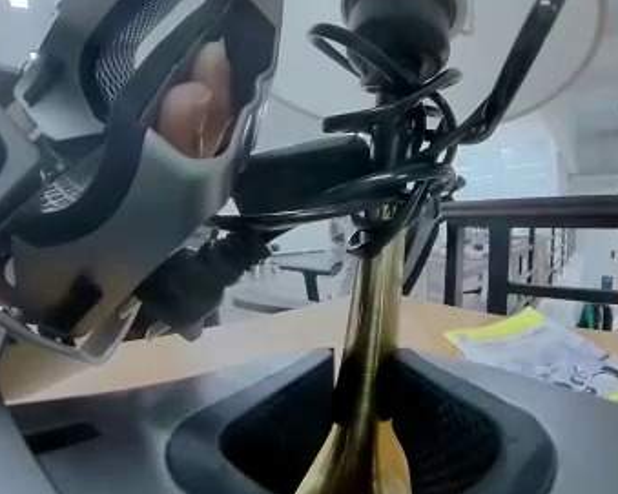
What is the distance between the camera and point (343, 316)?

59.7 cm

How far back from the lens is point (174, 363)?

39.9 cm

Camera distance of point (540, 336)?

33.2 cm

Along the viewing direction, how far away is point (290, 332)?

51.3 cm

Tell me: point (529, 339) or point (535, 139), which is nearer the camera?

point (529, 339)

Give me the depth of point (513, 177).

385.9 cm

